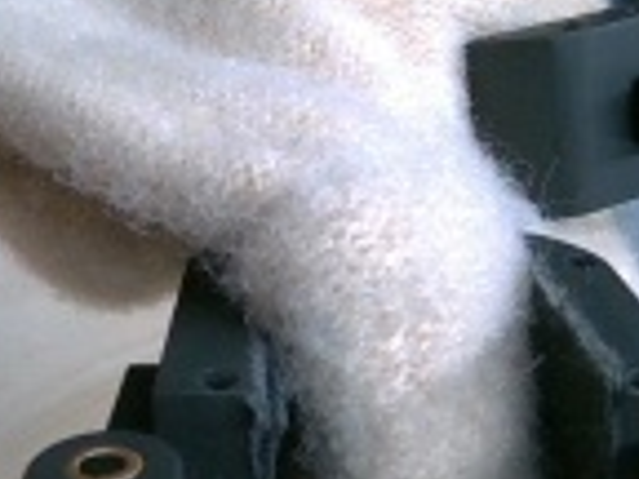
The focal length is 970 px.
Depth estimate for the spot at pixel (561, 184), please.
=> 12.1 centimeters
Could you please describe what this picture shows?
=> The picture shows a close view of a fuzzy, whitish fabric item between the dark parts of what appears to be a gripper, above a pale surface.
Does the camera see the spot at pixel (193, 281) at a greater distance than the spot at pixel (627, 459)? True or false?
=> true
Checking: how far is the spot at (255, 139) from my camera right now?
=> 8.9 centimeters
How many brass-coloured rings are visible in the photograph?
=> There is one brass-coloured ring visible.
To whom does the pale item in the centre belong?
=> The photograph cannot reveal its owner.
